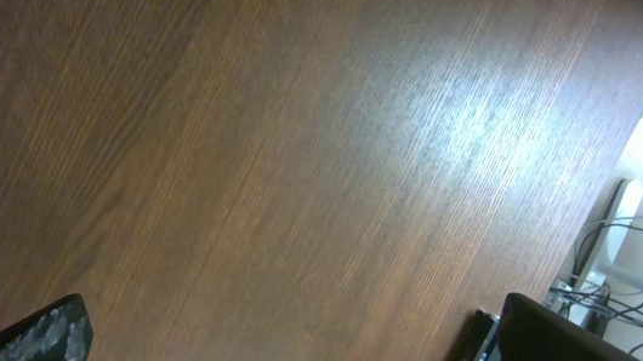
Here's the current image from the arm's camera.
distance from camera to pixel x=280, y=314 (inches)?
The camera is 12.5 in from pixel x=280, y=314.
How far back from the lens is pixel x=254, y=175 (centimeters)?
Around 29.2 cm.
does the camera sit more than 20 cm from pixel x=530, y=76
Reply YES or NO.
YES
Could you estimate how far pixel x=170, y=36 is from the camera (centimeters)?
26.0 cm, roughly.
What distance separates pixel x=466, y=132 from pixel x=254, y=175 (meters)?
Somewhere around 0.177 m.
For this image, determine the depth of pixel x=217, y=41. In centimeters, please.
I'd say 26.8 cm.
